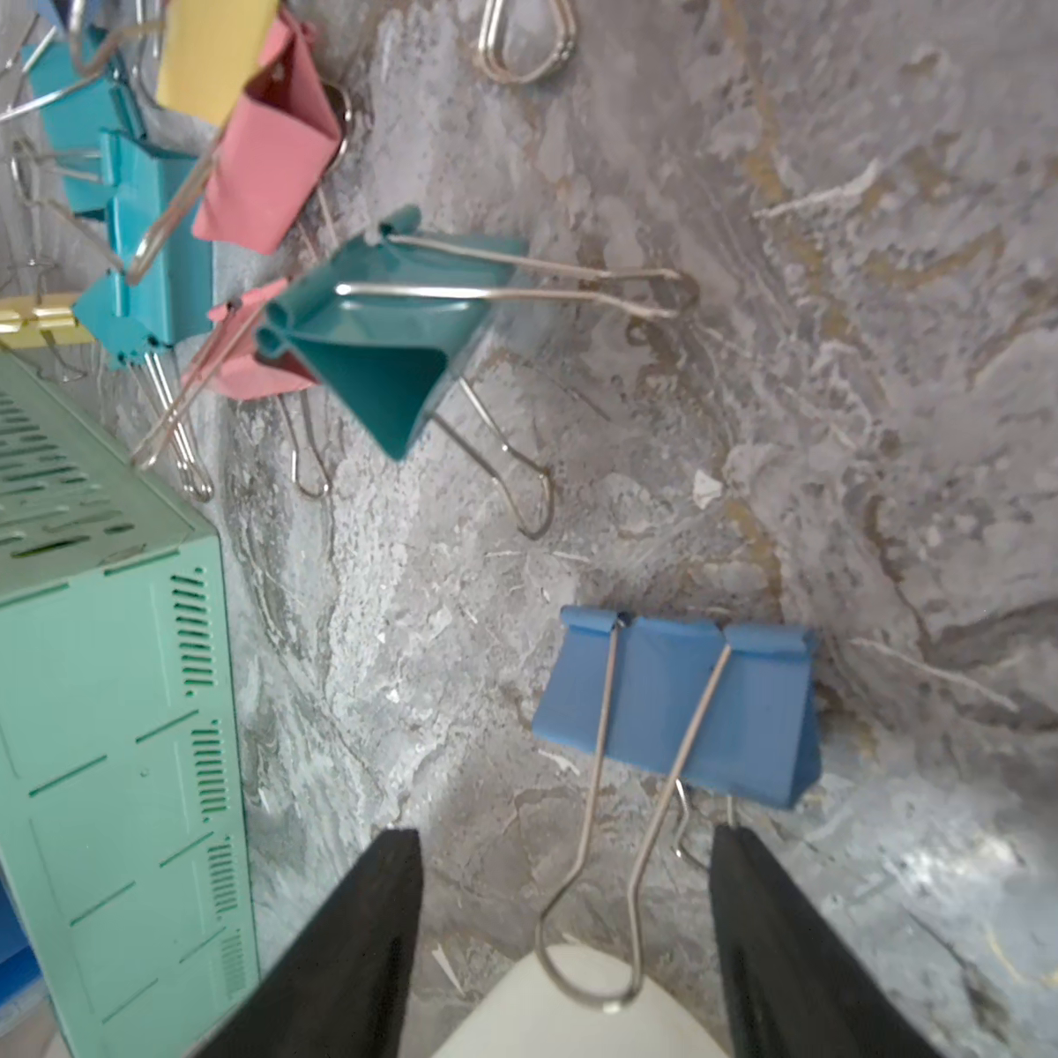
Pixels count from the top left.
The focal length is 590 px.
- depth from camera for the green organizer at <48, 563>
Roughly is fine.
- About 211 millimetres
- depth from camera for the yellow clip at <195, 34>
Roughly is fine.
- About 142 millimetres
- depth from camera for the pink clip at <283, 134>
Roughly is fine.
- About 130 millimetres
